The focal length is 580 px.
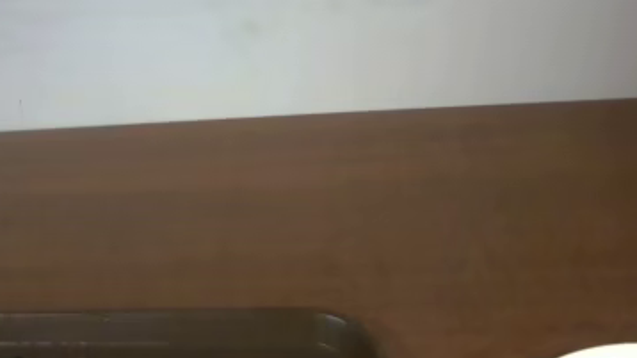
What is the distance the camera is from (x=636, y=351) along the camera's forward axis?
0.285 metres

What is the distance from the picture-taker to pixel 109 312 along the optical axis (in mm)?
351

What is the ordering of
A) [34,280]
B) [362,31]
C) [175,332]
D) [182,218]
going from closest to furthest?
[175,332] < [34,280] < [182,218] < [362,31]

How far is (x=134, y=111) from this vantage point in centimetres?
64.1

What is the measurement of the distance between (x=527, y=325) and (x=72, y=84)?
20.53 inches

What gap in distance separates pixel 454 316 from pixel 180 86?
15.86 inches

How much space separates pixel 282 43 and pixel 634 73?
0.366 metres

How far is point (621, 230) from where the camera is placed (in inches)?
16.32

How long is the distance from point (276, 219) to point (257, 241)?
1.18 inches

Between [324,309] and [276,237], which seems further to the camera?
[276,237]

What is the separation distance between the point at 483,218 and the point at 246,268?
18.1 cm

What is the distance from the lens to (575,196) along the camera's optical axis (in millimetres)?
456

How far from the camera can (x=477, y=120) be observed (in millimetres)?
591

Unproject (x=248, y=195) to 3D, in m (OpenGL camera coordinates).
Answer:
(-0.060, -0.014, -0.494)

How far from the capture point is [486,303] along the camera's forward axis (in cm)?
36.0

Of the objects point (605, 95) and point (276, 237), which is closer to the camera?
point (276, 237)

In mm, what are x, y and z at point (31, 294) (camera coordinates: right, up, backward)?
(-200, -81, -396)

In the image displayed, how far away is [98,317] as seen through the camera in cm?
35.1

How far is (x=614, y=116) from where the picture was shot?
0.576m

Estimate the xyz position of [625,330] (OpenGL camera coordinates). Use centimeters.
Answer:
(17.5, -8.6, -33.2)

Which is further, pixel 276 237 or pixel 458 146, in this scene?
pixel 458 146

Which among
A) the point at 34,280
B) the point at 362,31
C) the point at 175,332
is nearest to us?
the point at 175,332

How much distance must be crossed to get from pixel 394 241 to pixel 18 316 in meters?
0.254
